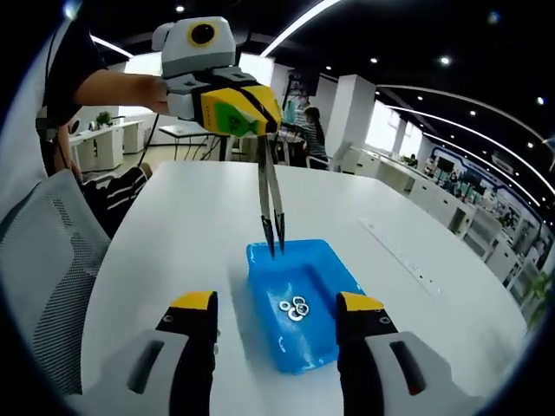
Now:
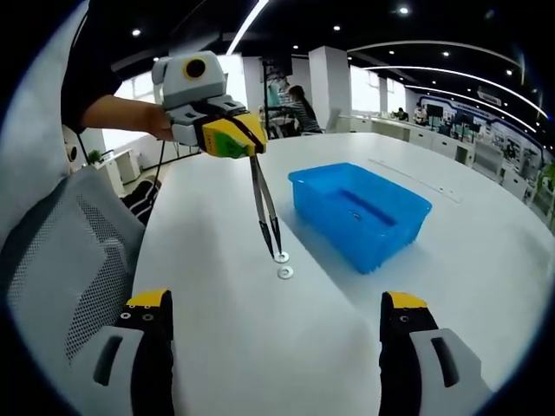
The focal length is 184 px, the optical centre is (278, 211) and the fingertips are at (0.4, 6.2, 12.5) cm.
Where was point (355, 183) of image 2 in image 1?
[323, 264]
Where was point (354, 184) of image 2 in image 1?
[321, 264]
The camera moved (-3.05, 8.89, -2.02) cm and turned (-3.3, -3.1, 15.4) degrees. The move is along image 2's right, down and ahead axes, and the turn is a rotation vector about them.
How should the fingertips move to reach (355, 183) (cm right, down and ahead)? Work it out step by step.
Same point in image 1: (323, 264)
Lens distortion: too large to triangulate
Estimated depth ≈ 28.3 cm
Right of the camera ≈ 12.8 cm
Down from the camera ≈ -4.7 cm
Offset = (right, down, depth) − fingertips = (12.8, -4.7, 28.3) − (0.4, 6.2, 12.5) = (12.4, -10.9, 15.8) cm
Between the fingers? no
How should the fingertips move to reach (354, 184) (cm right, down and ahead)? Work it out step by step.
Same point in image 1: (321, 264)
Lens distortion: too large to triangulate
Estimated depth ≈ 28.8 cm
Right of the camera ≈ 12.7 cm
Down from the camera ≈ -4.7 cm
Offset = (right, down, depth) − fingertips = (12.7, -4.7, 28.8) − (0.4, 6.2, 12.5) = (12.3, -10.9, 16.3) cm
Between the fingers? no
